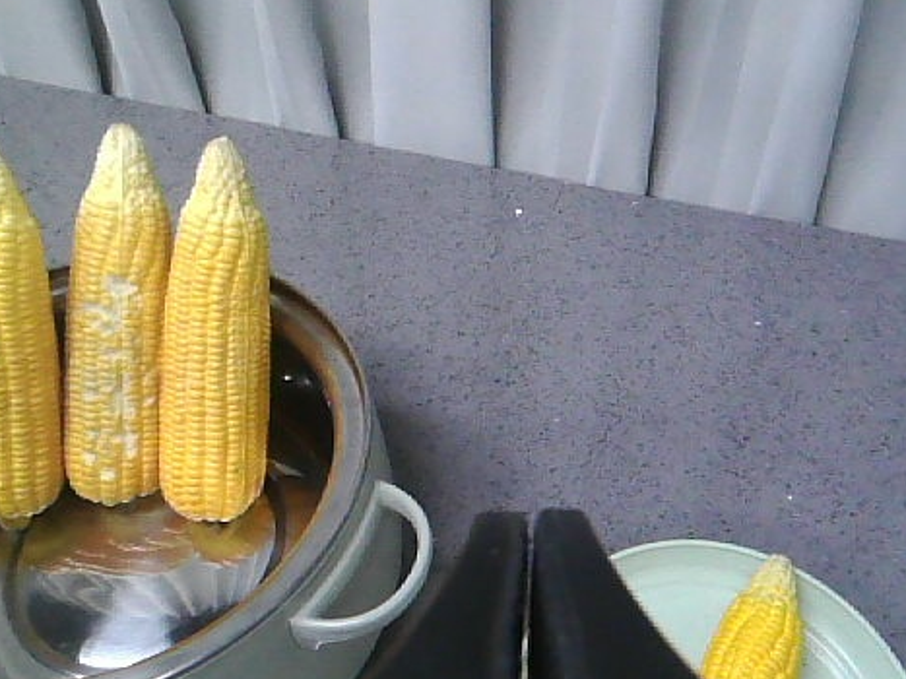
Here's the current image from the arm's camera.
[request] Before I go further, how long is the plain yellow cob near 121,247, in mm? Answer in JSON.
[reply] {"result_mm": 179}
